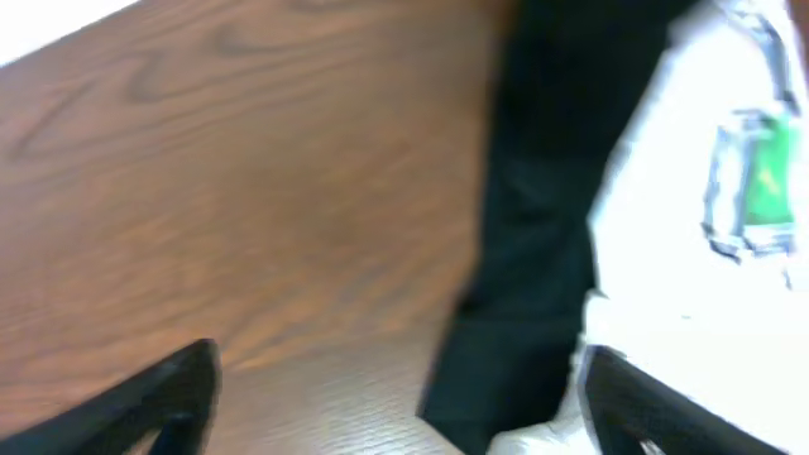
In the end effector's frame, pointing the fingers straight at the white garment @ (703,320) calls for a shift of 0.168 m right and 0.071 m down.
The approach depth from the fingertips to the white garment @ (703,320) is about 0.114 m.
